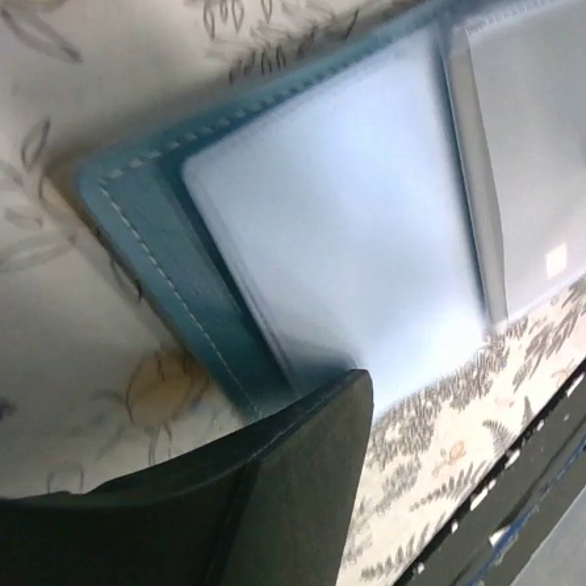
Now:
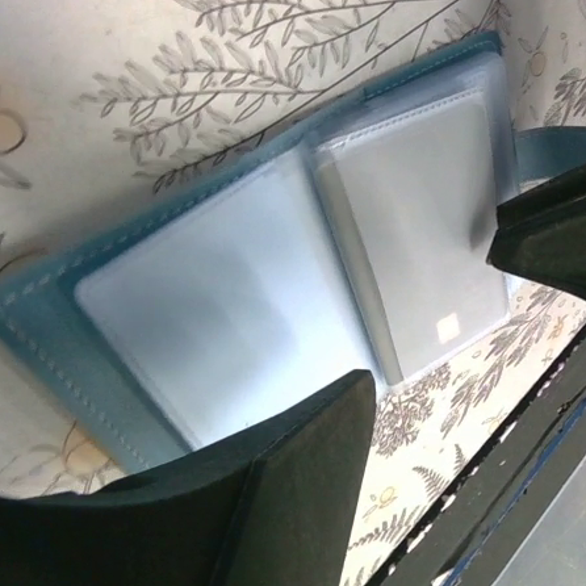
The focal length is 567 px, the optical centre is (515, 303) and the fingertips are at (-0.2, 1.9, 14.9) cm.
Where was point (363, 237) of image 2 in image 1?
[488, 143]
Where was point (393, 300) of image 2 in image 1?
[511, 222]
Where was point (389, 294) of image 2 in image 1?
[508, 215]
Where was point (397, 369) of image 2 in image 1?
[502, 305]
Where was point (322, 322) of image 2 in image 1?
[435, 244]
